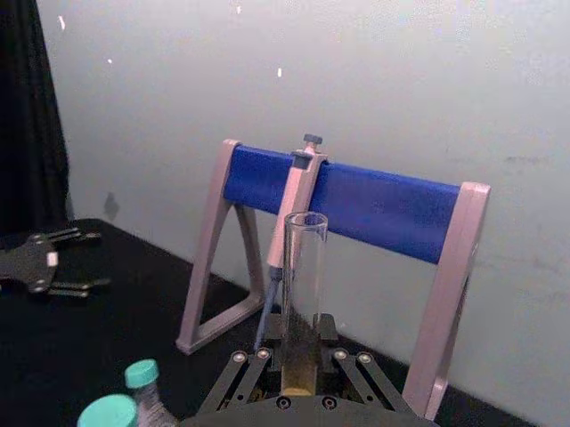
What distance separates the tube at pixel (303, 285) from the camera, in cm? That's 13.1 cm.
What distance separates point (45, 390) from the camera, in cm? Depth: 38.3 cm.
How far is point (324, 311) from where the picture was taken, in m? It's 0.533 m away.
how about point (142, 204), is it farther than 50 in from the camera No.
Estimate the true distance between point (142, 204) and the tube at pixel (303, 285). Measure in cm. I get 71.3 cm.
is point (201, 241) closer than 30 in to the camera Yes.
